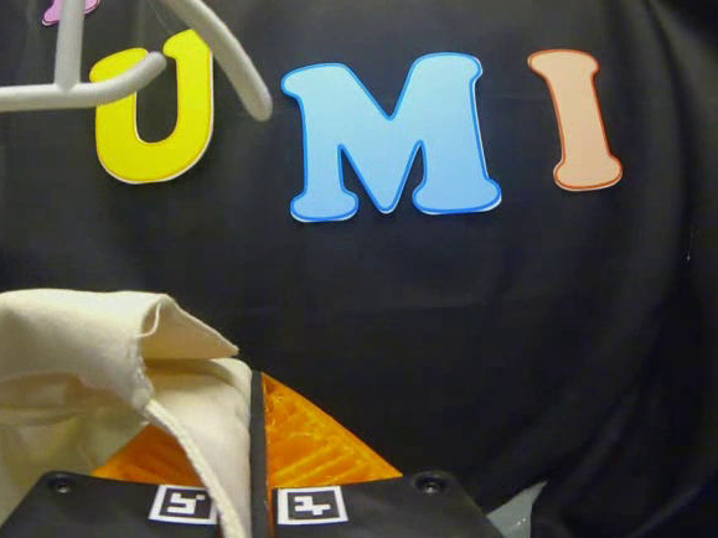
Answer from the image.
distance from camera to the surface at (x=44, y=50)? Approximately 20.2 inches.
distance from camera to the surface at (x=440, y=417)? Approximately 26.9 inches.
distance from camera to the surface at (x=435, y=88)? Approximately 23.9 inches.
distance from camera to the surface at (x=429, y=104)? Approximately 24.1 inches.
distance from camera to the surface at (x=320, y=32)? Approximately 23.0 inches.
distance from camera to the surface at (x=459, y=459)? Approximately 27.8 inches.
